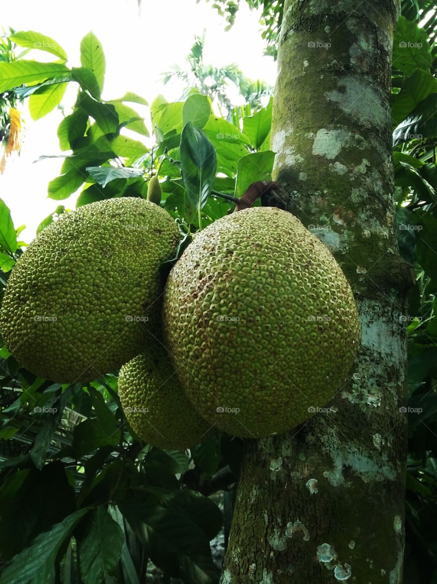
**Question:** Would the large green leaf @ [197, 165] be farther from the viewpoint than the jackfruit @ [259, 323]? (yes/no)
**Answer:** yes

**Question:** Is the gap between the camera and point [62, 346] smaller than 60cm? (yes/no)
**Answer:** no

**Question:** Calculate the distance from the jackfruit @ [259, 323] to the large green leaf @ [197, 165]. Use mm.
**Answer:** 369

